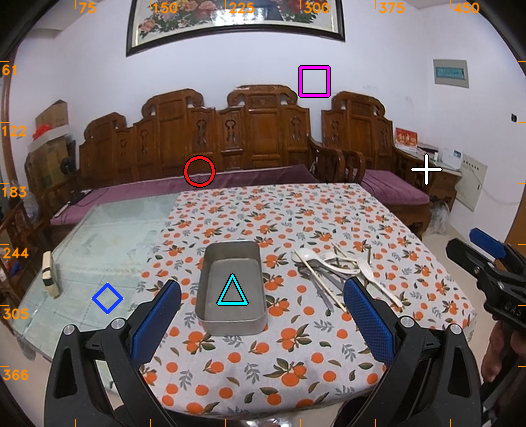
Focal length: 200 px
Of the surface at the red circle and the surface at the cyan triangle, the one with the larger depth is the surface at the red circle.
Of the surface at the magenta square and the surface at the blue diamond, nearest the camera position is the surface at the blue diamond.
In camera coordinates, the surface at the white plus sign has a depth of 1.076m.
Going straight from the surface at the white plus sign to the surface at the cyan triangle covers 1.522m.
